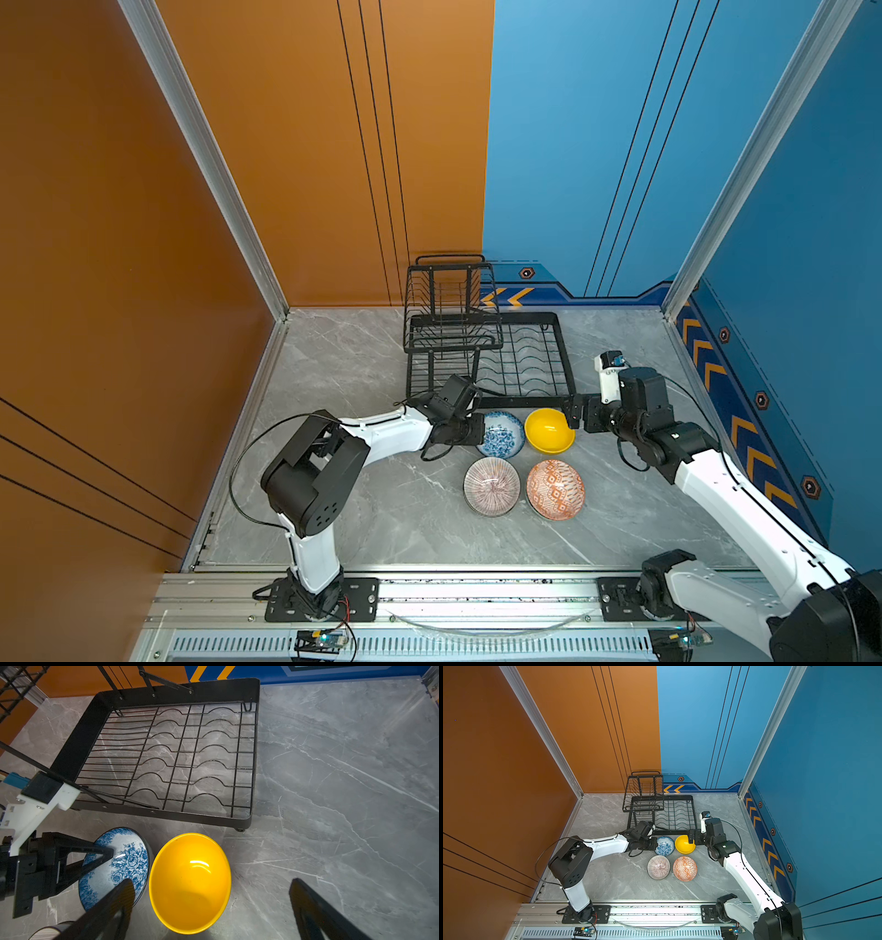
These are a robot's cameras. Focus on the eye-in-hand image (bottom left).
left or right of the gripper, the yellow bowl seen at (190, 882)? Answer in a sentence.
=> In the photo, the yellow bowl seen at (190, 882) is found to the left of the gripper.
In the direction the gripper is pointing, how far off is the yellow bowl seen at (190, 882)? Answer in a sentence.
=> The yellow bowl seen at (190, 882) lies ahead of the gripper tips, along the gripper axis, by 9.8 cm.
